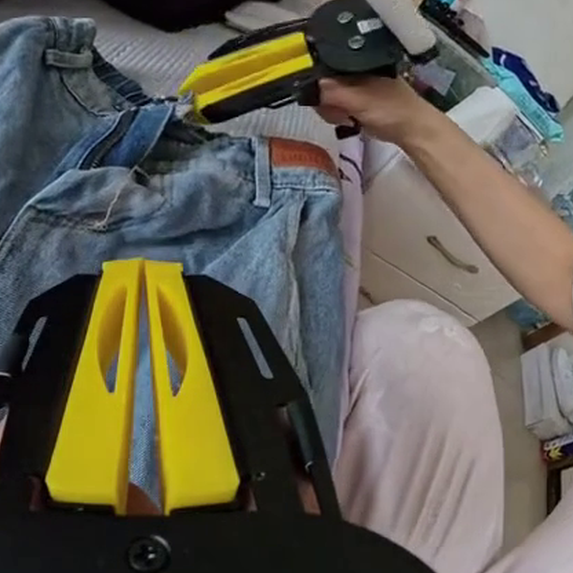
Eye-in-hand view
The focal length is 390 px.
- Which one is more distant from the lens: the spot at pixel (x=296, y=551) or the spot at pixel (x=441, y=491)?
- The spot at pixel (x=441, y=491)
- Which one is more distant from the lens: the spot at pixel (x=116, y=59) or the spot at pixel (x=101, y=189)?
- The spot at pixel (x=116, y=59)
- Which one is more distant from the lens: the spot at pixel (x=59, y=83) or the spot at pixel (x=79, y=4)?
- The spot at pixel (x=79, y=4)
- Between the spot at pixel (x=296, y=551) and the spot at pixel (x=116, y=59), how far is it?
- 56.7 centimetres
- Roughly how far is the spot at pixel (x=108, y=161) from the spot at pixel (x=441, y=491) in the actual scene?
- 43.0 centimetres
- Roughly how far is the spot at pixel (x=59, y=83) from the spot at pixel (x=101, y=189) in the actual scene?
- 15.7 centimetres
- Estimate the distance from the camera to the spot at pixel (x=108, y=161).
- 29.5 centimetres
